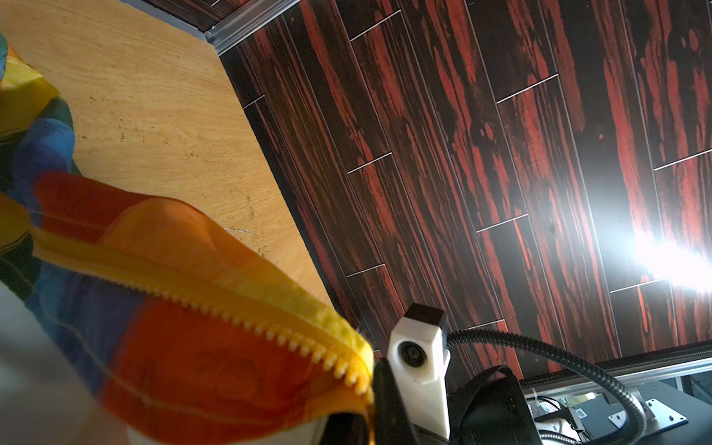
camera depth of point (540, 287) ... 0.59 metres
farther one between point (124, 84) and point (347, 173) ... Point (347, 173)
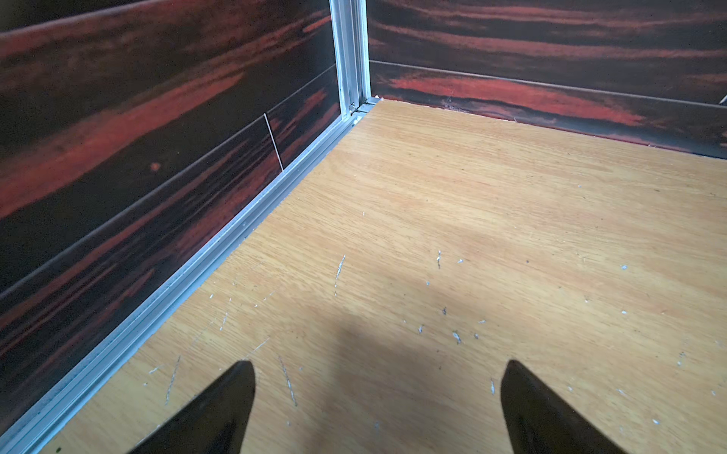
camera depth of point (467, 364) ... 0.17 metres
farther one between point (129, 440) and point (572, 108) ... Point (572, 108)
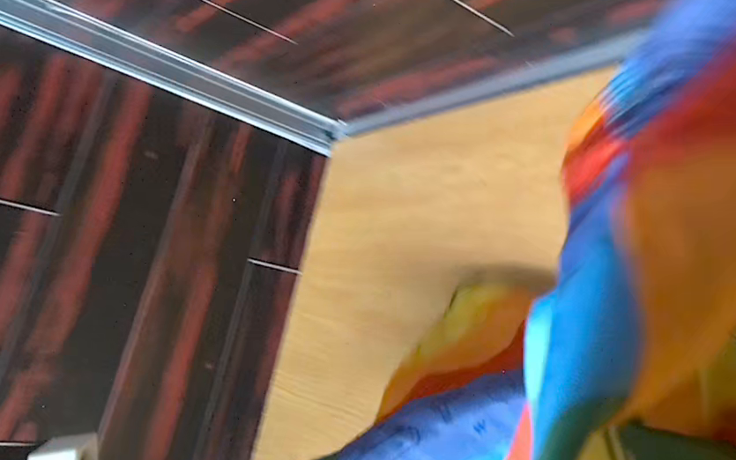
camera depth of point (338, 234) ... 0.80 metres
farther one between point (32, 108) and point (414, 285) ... Point (32, 108)
